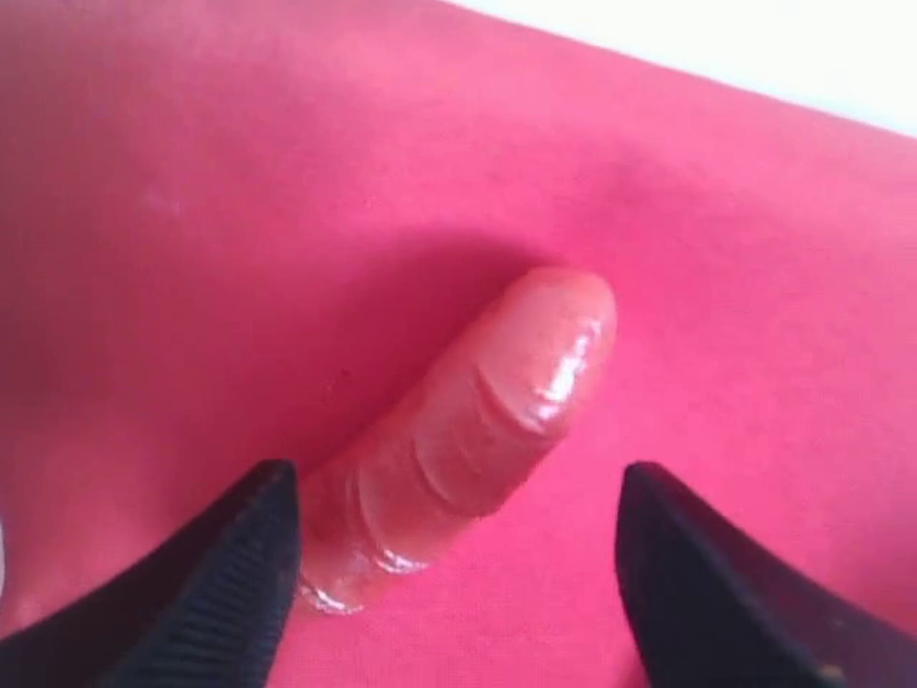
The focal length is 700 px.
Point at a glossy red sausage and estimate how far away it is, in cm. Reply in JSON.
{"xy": [487, 416], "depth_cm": 11.8}
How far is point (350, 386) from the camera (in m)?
0.14
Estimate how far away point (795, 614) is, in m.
0.07
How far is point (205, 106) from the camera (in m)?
0.12
